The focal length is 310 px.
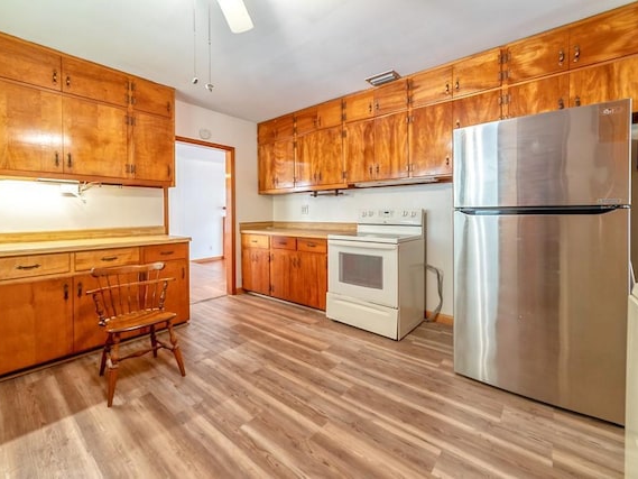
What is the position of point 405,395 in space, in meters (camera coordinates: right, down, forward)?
(0.54, 0.98, 1.98)

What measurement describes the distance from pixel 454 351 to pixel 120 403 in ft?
7.18

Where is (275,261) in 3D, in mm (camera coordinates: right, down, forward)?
(-560, 287, 3941)

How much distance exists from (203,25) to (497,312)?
276 centimetres

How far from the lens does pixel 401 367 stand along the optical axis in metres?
2.34

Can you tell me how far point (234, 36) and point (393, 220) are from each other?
7.27 feet

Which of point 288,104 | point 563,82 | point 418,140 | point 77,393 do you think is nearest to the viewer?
point 77,393

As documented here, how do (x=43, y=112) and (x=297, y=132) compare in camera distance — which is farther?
(x=297, y=132)

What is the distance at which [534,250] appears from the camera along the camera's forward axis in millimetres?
1896

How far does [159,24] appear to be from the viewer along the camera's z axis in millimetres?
2109

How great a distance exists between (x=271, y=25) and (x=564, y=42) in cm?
211

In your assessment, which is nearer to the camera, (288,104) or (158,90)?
(158,90)

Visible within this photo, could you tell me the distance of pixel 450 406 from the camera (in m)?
1.87

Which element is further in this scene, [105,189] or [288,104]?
[288,104]

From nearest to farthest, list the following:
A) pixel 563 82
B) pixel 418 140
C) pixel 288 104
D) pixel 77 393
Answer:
1. pixel 77 393
2. pixel 563 82
3. pixel 418 140
4. pixel 288 104

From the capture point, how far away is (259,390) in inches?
79.0

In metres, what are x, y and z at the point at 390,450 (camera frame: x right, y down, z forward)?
(0.35, 1.03, 1.53)

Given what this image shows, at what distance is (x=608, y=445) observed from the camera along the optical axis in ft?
5.19

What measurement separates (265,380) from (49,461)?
1135 mm

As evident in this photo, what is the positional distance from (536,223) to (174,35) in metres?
2.76

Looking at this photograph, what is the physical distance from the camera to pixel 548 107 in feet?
7.82

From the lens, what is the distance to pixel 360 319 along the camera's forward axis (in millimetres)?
3055

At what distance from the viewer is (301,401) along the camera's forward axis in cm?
191
